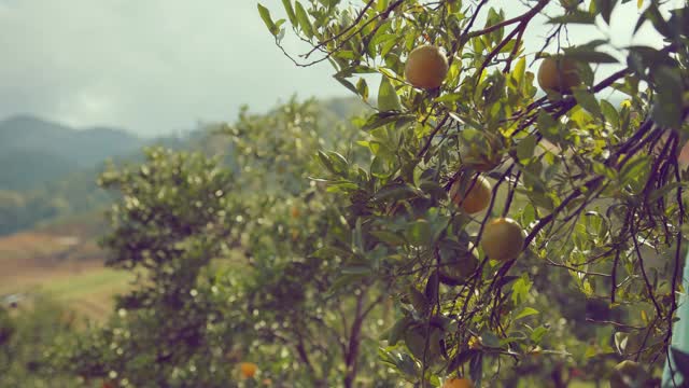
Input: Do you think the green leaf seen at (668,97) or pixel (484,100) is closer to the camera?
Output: green leaf seen at (668,97)
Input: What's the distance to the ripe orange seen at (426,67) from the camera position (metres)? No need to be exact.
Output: 1.5
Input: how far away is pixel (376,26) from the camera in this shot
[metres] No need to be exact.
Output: 1.6
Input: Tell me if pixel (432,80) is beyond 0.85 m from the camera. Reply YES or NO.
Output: YES
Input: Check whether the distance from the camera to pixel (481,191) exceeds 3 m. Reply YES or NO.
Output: NO
